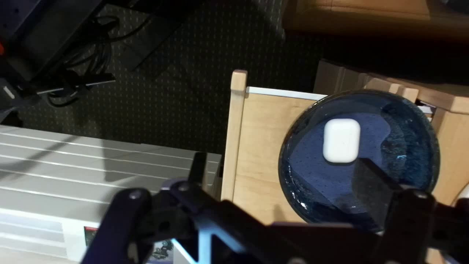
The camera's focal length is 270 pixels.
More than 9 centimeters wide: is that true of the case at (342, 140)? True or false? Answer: false
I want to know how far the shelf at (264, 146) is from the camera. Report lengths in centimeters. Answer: 39.7 centimeters
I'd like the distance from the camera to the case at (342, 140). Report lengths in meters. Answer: 0.357 meters
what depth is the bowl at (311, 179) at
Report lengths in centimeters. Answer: 38.9 centimeters
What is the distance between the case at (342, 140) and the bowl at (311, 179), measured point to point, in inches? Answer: 2.9 inches
